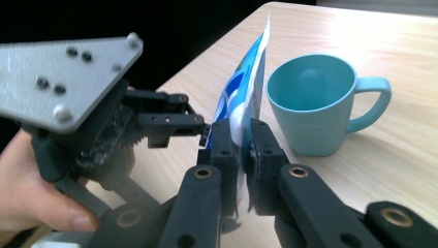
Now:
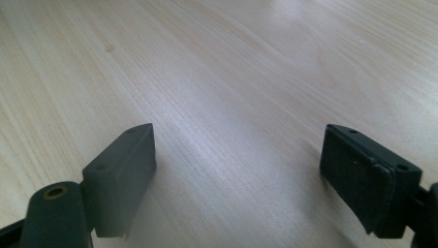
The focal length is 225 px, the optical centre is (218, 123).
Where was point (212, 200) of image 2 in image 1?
out of view
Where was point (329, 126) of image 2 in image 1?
on the gripper
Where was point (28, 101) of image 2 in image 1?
out of view
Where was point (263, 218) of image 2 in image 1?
out of view
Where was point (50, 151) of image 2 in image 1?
out of view
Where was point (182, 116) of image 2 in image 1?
out of view
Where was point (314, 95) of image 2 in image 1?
out of view
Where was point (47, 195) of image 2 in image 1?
on the gripper
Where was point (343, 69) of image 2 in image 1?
out of view
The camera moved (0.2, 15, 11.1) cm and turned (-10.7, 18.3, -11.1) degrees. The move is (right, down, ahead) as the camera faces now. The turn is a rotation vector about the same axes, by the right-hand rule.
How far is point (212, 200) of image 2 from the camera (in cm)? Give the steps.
In image 1: out of view, so can't triangulate
Depth ≈ 9.7 cm
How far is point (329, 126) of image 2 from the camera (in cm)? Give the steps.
In image 1: it moves with the camera, so can't triangulate
Depth ≈ 8.6 cm
